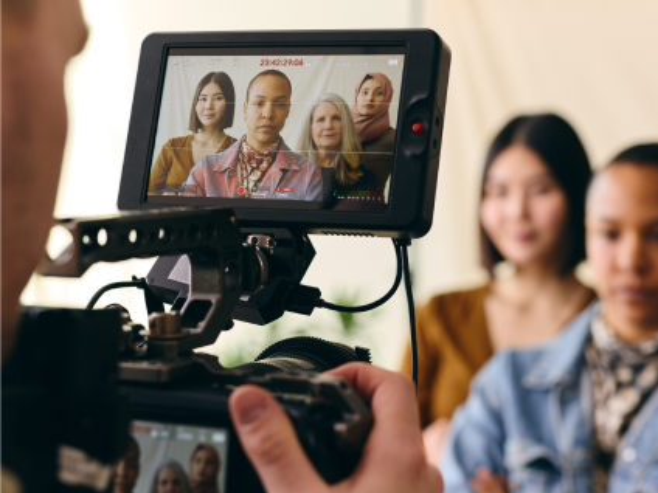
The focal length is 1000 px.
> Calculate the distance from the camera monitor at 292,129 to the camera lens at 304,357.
11.2 cm
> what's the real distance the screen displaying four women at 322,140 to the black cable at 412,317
9.7 cm
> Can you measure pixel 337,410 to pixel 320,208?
13.6 cm
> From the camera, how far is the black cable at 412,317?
49.0 cm
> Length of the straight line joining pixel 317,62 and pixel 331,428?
20.3 cm
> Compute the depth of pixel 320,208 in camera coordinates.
48.5 cm
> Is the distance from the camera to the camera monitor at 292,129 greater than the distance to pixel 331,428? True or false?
true
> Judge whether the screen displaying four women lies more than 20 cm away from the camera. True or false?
true
